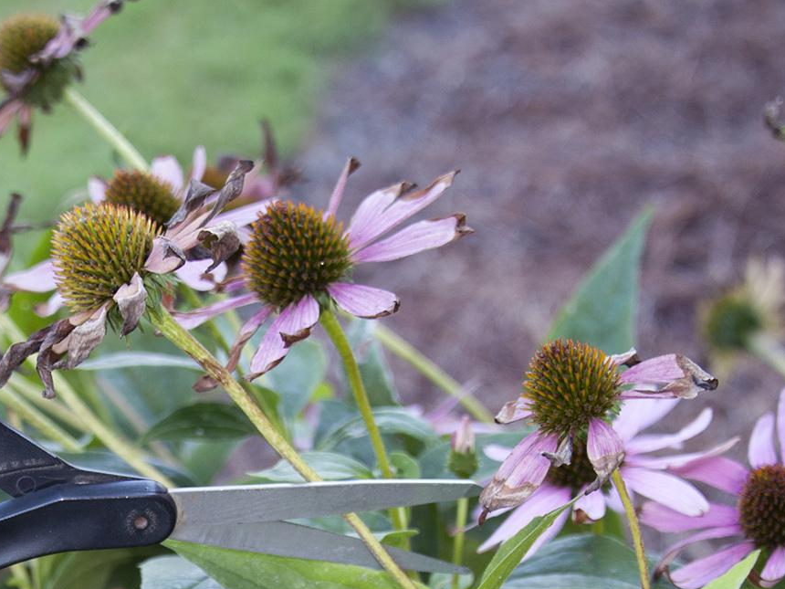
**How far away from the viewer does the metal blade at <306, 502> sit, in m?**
approx. 0.76 meters

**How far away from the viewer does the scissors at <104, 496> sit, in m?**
approx. 0.78 meters

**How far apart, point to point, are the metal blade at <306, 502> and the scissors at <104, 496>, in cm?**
approx. 7 centimeters

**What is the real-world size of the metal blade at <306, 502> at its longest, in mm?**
approx. 93 millimeters

